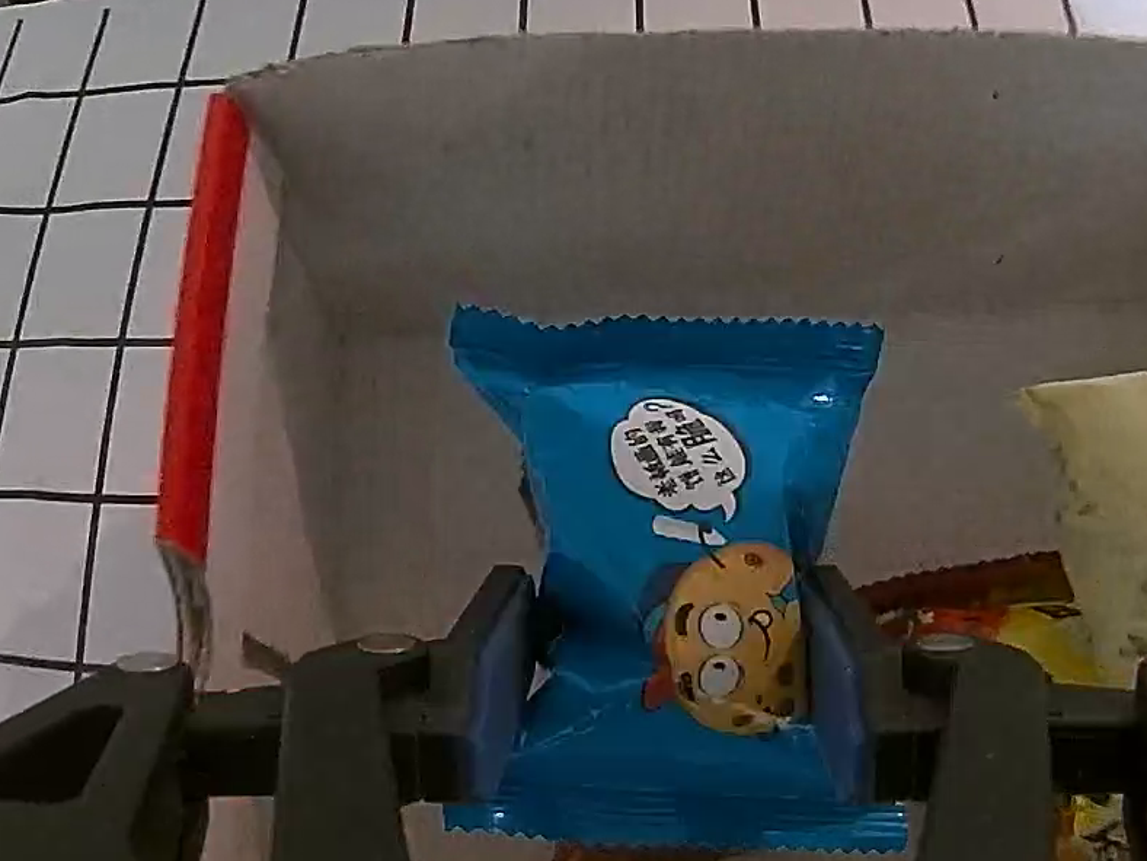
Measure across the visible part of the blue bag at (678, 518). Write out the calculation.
Actual size ~ 7.1 cm
Endpoints: (677, 843), (679, 320)
Apparent size = sqrt((679 - 677)**2 + (843 - 320)**2) = 523 px
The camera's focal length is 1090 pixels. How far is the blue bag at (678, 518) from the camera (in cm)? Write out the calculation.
Distance = focal length * actual size / apparent size = 1090 * 7.1 / 523 = 14.8 cm
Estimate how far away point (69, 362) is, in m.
0.286
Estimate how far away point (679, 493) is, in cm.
13.9
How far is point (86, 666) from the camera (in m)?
0.249
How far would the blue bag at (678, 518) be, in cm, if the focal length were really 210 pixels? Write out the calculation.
Distance = focal length * actual size / apparent size = 210 * 7.1 / 523 = 2.9 cm
